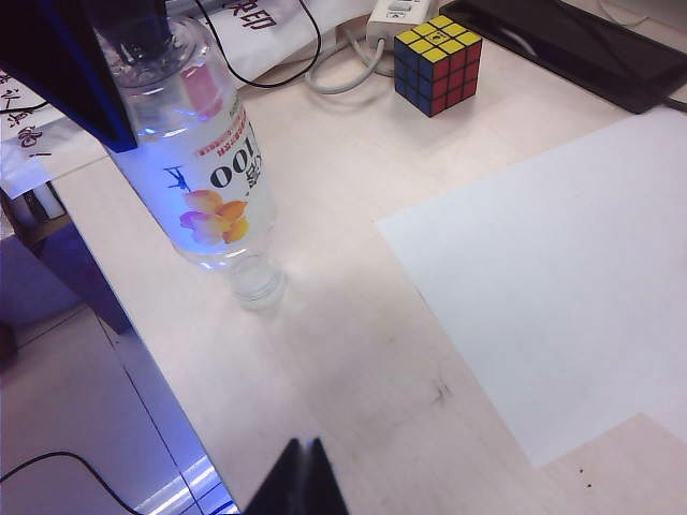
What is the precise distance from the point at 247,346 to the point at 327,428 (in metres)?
0.08

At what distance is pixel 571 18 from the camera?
53.1 centimetres

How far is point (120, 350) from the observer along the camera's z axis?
1.36 meters

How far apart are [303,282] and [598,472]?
0.735 ft

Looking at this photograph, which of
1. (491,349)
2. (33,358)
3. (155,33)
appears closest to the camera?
(155,33)

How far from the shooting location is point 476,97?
482 millimetres

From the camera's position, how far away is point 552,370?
31.4cm

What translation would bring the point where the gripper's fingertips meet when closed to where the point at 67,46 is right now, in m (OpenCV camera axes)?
(-0.091, -0.111, 0.077)

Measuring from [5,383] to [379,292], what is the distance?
1408 mm

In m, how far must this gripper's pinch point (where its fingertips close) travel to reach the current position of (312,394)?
0.23

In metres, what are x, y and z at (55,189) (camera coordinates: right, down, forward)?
(-0.274, -0.062, 0.456)

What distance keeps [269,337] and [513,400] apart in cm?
16.7

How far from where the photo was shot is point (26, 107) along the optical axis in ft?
1.66

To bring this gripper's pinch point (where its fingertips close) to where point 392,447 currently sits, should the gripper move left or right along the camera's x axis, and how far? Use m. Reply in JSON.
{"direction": "right", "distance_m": 0.035}

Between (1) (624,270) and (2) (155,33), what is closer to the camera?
(2) (155,33)

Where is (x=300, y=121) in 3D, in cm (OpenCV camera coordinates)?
(-4.9, -13.3, 48.4)

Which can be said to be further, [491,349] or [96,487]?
[96,487]

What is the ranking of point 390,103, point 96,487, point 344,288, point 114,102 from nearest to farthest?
point 114,102 < point 344,288 < point 390,103 < point 96,487

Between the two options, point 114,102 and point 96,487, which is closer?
point 114,102

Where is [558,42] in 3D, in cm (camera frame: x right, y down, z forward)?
(21.3, -21.8, 50.1)

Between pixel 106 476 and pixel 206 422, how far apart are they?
1074mm

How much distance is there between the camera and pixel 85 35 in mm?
168

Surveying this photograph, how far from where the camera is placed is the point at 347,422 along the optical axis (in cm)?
30.6

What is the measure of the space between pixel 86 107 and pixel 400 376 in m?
0.23

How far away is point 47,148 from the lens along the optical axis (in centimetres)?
47.9

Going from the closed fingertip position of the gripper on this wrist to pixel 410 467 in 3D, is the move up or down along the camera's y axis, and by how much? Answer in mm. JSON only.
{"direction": "down", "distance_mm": 87}

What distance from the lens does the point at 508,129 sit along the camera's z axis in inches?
17.73
